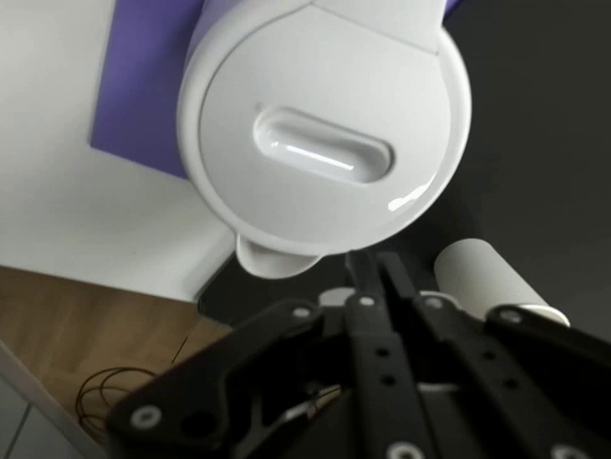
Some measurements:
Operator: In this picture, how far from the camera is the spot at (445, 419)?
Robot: Around 0.088 metres
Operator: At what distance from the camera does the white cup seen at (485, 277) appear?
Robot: Around 0.385 metres
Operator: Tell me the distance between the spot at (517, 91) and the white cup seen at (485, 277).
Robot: Around 0.149 metres
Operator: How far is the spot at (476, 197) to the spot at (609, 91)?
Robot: Around 0.127 metres
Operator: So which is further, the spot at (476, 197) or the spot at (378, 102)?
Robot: The spot at (476, 197)
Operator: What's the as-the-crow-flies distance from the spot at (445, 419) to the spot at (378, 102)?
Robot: Around 0.121 metres
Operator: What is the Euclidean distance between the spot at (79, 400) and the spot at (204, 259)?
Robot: Around 1.403 metres
